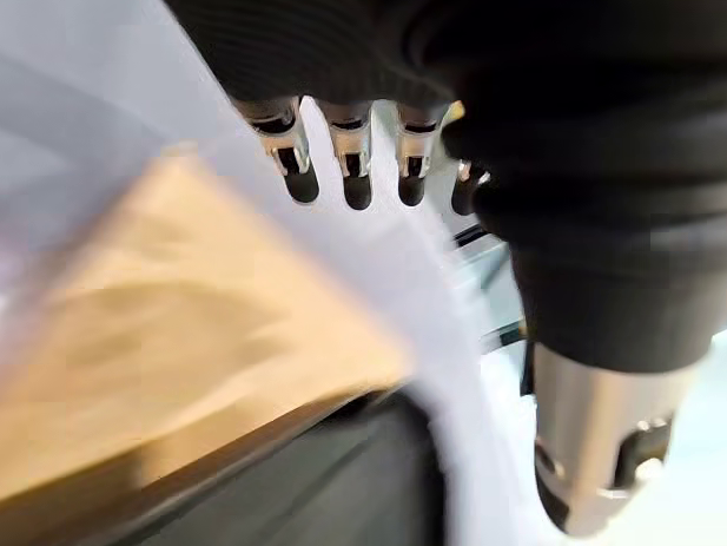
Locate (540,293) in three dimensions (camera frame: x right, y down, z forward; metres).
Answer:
(0.031, 0.004, 0.064)

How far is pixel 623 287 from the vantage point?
5.3cm

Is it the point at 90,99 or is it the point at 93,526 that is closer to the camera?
the point at 93,526

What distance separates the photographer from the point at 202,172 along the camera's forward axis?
236 mm

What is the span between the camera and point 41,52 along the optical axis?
0.19m

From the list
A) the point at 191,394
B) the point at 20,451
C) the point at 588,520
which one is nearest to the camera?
the point at 588,520

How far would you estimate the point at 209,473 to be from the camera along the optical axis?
0.16 metres

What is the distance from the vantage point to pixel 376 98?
0.296ft

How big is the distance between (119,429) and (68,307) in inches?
2.17

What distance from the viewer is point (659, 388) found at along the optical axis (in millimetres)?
60

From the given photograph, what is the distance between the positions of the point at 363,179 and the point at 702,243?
0.470 ft

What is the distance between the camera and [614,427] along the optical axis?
2.61 inches

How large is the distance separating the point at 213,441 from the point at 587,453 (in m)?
0.16

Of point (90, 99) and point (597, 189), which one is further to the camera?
point (90, 99)

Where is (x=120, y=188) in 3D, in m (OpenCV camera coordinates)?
(-0.125, -0.043, 0.198)

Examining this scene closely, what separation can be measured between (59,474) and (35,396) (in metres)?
0.03

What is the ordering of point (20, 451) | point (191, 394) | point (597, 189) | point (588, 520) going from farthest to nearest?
point (191, 394) > point (20, 451) > point (588, 520) > point (597, 189)

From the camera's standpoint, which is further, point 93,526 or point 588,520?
point 93,526

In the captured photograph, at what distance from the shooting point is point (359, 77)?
0.08 m

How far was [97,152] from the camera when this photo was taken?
0.20m

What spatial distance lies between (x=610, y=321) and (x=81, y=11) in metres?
0.30

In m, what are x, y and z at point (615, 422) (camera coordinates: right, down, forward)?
(0.047, 0.028, 0.066)

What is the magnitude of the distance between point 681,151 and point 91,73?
264mm
